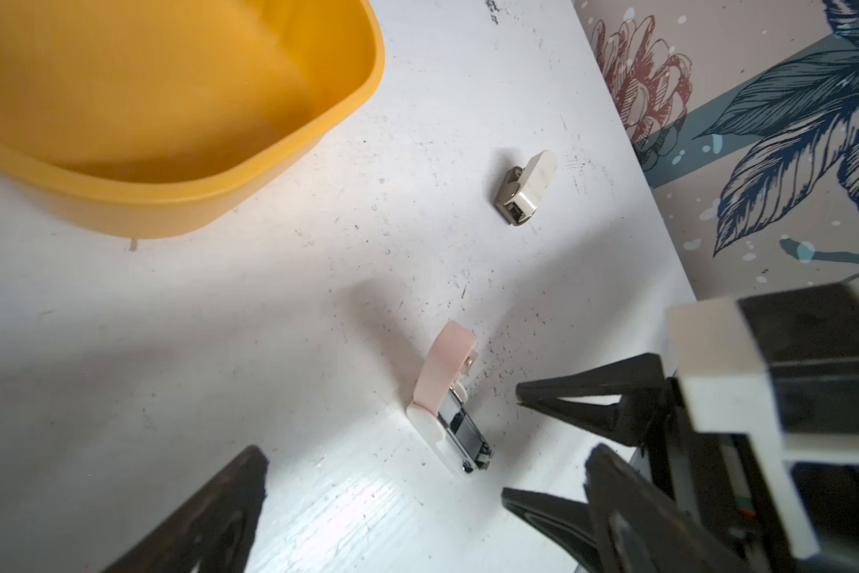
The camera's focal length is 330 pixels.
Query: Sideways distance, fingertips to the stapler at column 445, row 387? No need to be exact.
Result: Right by 1 centimeter.
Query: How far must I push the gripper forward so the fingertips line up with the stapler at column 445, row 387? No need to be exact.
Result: 6 centimeters.
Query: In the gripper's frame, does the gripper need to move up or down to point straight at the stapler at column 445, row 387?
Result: It's down.
